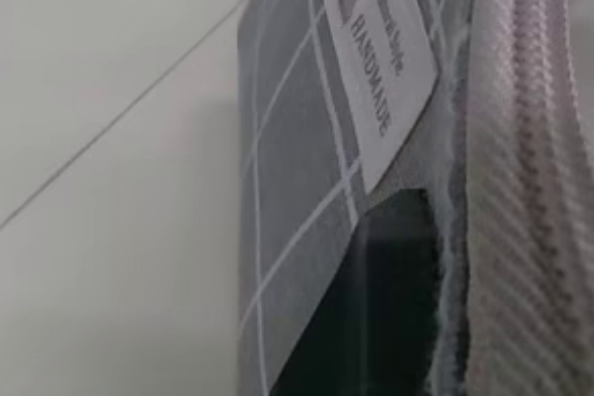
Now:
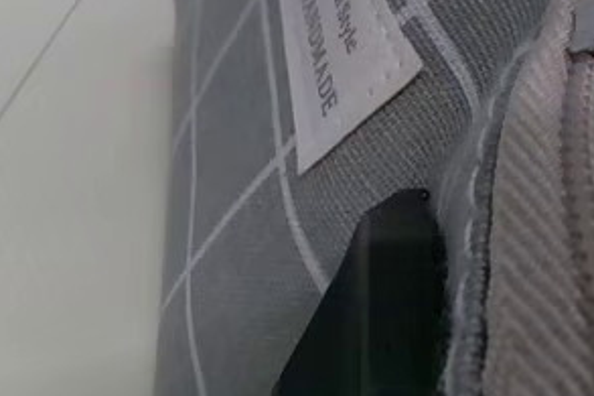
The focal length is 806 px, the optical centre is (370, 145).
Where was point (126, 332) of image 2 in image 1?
hidden
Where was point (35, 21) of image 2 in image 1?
out of view
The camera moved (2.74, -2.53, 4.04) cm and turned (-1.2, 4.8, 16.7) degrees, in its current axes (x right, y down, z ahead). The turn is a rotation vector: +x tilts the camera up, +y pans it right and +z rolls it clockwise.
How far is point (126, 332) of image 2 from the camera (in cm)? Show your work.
In image 1: hidden, so can't triangulate
Estimated depth ≈ 16.6 cm
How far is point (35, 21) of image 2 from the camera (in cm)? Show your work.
In image 1: out of view, so can't triangulate
Estimated depth ≈ 29.1 cm
